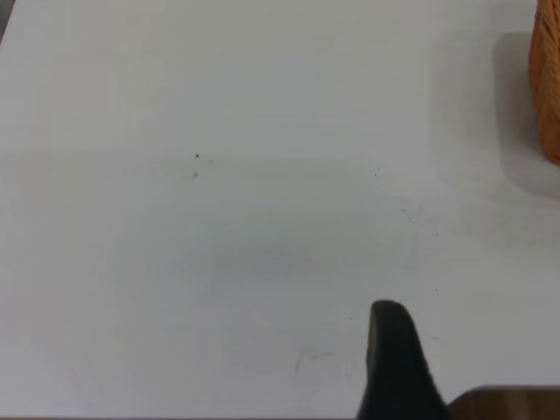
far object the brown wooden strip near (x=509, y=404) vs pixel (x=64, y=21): pixel (x=64, y=21)
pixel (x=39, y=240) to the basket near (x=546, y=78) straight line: 0.458 m
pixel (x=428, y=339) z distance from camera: 0.432 m
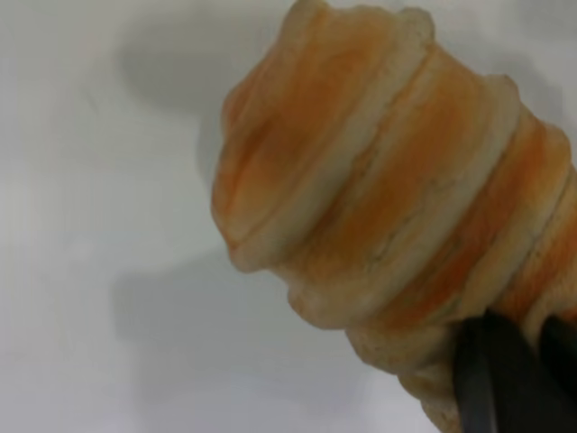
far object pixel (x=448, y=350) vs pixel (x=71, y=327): pixel (x=71, y=327)
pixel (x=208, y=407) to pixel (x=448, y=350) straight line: 0.125 m
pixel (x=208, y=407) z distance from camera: 0.209 m
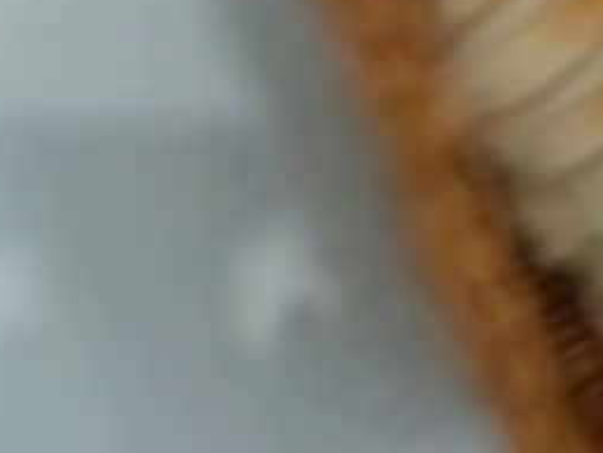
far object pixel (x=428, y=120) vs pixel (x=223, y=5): pixel (x=223, y=5)
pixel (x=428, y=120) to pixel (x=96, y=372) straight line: 0.124 m
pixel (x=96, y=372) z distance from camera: 0.373 m
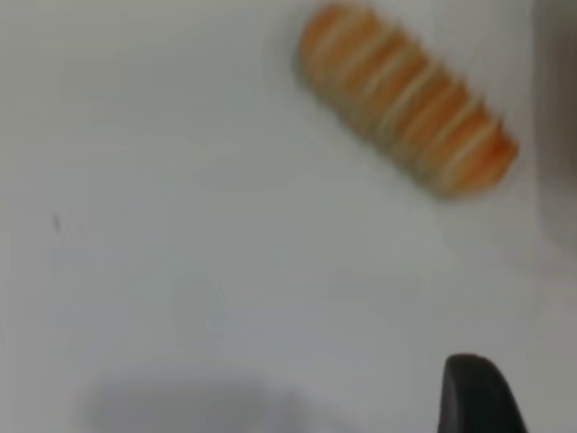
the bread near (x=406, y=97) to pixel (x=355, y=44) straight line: 0.043 m
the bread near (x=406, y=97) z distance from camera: 0.431 m
